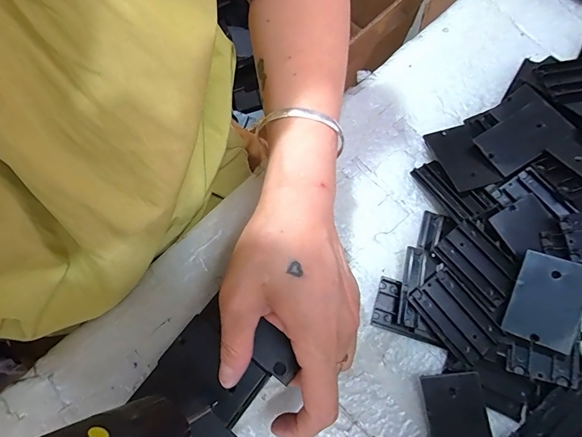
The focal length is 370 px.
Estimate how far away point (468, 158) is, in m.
0.280
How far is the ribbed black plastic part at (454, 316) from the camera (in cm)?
24.4
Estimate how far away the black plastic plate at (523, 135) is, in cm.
27.5
